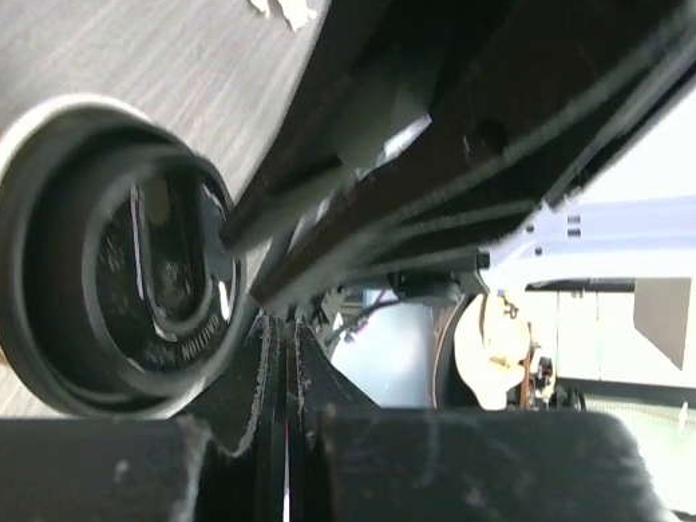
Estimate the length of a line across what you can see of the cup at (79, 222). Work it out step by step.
Real span ≈ 7.9 cm
Edge pixels: (5, 362), (139, 112)
Span in the image = √((139 - 5)² + (362 - 112)²) = 284 px
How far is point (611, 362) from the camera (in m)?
3.837
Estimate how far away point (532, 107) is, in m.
0.093
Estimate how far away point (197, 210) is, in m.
0.160
